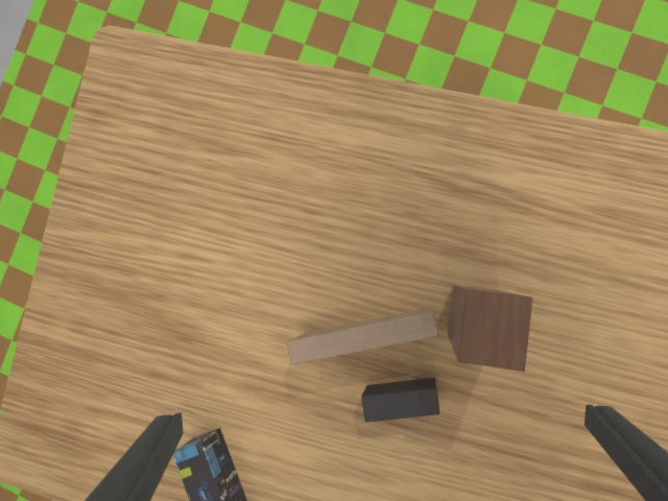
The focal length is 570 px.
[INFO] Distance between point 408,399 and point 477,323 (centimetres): 12.8 cm
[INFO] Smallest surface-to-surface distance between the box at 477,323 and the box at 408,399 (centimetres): 3.5 cm
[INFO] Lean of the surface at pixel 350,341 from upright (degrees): 90°
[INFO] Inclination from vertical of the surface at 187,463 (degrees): 90°
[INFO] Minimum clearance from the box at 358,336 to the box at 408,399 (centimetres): 3.3 cm
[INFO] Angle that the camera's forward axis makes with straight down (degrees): 10°
